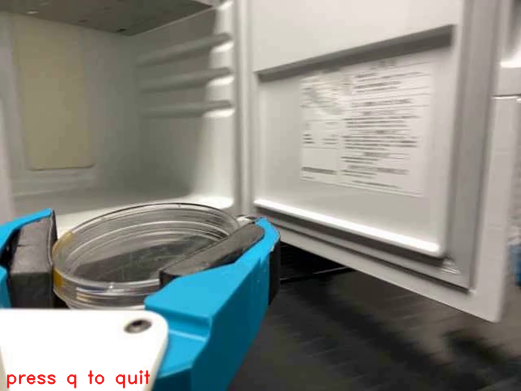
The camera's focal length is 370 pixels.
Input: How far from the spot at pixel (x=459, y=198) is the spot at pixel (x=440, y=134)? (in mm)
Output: 51mm
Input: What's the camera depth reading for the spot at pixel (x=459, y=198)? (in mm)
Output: 282mm
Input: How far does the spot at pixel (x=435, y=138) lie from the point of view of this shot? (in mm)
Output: 290mm
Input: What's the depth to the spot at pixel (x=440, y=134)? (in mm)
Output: 287mm
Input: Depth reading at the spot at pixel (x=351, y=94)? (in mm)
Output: 350mm
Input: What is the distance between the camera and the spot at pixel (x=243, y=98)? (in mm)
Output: 485mm
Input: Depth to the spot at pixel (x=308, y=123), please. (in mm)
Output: 407mm
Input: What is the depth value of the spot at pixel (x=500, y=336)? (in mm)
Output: 330mm
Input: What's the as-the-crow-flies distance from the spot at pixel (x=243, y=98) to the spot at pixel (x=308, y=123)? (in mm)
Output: 119mm
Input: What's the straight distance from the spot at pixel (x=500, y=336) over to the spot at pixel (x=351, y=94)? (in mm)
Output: 259mm
